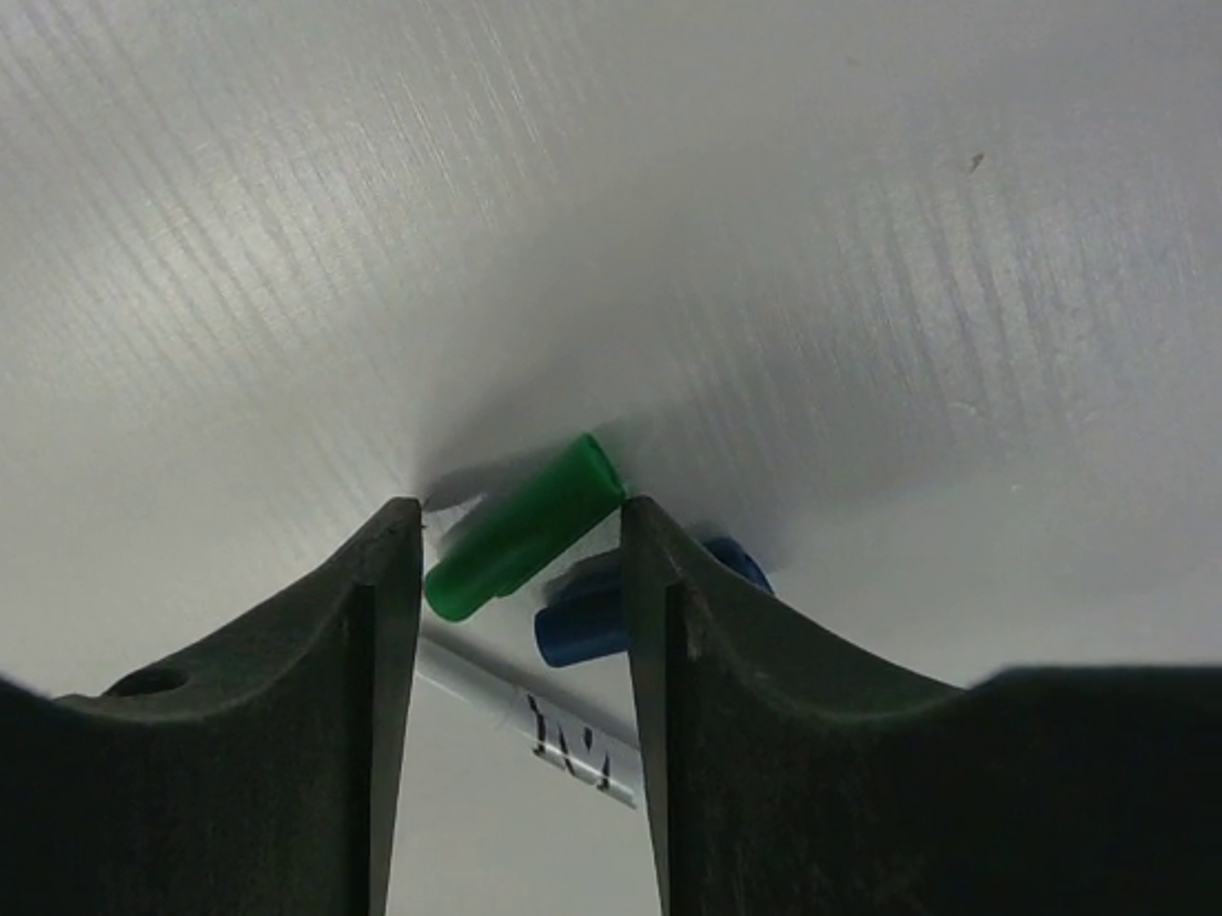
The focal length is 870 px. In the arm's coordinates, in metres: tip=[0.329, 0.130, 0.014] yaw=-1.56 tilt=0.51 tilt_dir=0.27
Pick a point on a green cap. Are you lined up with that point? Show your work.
Green cap: pixel (573, 491)
Going straight down, the gripper lands at: (520, 516)
Gap right in the image ≈ 0.010 m
Gap up in the image ≈ 0.007 m
Image right, in the arm's axes = (cos(yaw), sin(yaw)) = (cos(-1.56), sin(-1.56)) = (0.011, -1.000)
Image up, in the arm's axes = (-sin(yaw), cos(yaw)) = (1.000, 0.011)
Move = gap right · image right + gap up · image up = 0.010 · (0.011, -1.000) + 0.007 · (1.000, 0.011) = (0.007, -0.010) m
Target = tip + move = (0.329, 0.130) + (0.007, -0.010) = (0.336, 0.120) m
Distance to move = √(0.007² + (-0.010)²) = 0.012 m
Lined up (within 0.02 m)? 0.012 < 0.02, so yes
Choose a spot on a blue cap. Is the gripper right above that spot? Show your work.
Blue cap: pixel (579, 628)
Going straight down, the gripper lands at: (520, 516)
Gap right in the image ≈ 0.012 m
Gap up in the image ≈ -0.017 m
Image right, in the arm's axes = (cos(yaw), sin(yaw)) = (cos(-1.56), sin(-1.56)) = (0.011, -1.000)
Image up, in the arm's axes = (-sin(yaw), cos(yaw)) = (1.000, 0.011)
Move = gap right · image right + gap up · image up = 0.012 · (0.011, -1.000) + (-0.017) · (1.000, 0.011) = (-0.017, -0.012) m
Target = tip + move = (0.329, 0.130) + (-0.017, -0.012) = (0.312, 0.118) m
Distance to move = √((-0.017)² + (-0.012)²) = 0.021 m
Lined up (within 0.02 m)? 0.021 ≥ 0.02, so no
